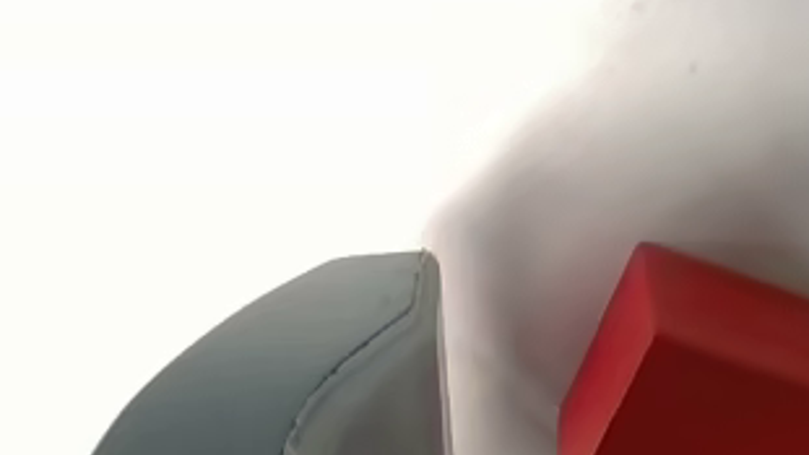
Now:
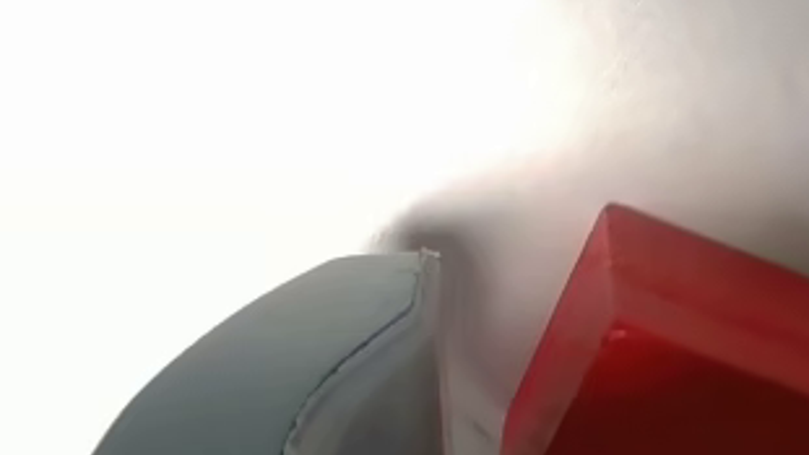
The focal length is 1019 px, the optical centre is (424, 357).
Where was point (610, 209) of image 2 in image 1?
[643, 246]
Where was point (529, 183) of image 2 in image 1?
[576, 224]
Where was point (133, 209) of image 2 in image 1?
[252, 249]
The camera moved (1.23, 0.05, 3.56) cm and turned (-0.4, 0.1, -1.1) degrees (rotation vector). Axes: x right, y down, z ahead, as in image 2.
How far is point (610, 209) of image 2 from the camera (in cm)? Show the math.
Same point in image 1: (643, 246)
Lens distortion: small
Without the rotation = (643, 246) rotated by (0.4, -0.1, 1.1) degrees = (643, 243)
Parallax in y = 243 - 209 = 34 px
Pixels from centre = 243 - 357 = -114 px
Depth = (focal length * move down - pixels from centre * move ahead) / parallax = (1019 * 0.05 - (-114) * 3.56) / 34 = (50.95 - (-405.84)) / 34 = 456.79 / 34 = 13.4 cm
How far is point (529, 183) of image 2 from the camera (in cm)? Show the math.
Same point in image 1: (576, 224)
Lens distortion: small
Without the rotation = (576, 224) rotated by (0.4, -0.1, 1.1) degrees = (577, 220)
Parallax in x = 577 - 529 = 48 px
Pixels from centre = 577 - 424 = 153 px
Depth = (focal length * move right - pixels from centre * move ahead) / parallax = (1019 * 1.23 - 153 * 3.56) / 48 = (1253.37 - 544.68) / 48 = 708.69 / 48 = 14.8 cm
